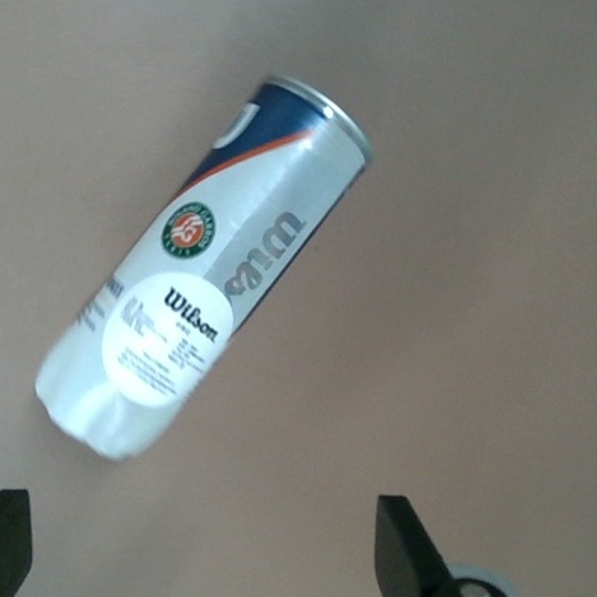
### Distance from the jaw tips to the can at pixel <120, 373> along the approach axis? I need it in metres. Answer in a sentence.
The gripper's remaining advance to be level with the can at pixel <120, 373> is 0.131m.

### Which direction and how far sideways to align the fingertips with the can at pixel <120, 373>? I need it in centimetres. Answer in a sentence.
The horizontal offset in the image from the tool tip to the can at pixel <120, 373> is 5.0cm to the left.

